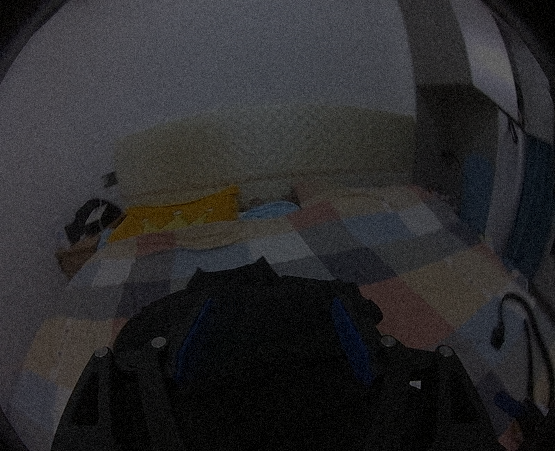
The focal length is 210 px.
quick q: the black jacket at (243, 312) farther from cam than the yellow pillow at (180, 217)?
No
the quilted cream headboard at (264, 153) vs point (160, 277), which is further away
quilted cream headboard at (264, 153)
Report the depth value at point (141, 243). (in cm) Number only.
72.4
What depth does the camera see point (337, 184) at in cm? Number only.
100.7
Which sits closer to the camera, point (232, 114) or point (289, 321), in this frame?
point (289, 321)
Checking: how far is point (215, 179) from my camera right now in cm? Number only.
100.7
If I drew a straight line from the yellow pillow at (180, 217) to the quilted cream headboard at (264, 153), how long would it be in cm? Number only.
49.9
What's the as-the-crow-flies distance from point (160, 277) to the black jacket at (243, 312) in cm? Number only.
44.6
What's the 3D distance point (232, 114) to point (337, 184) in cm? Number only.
62.3
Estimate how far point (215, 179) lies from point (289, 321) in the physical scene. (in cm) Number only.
89.6
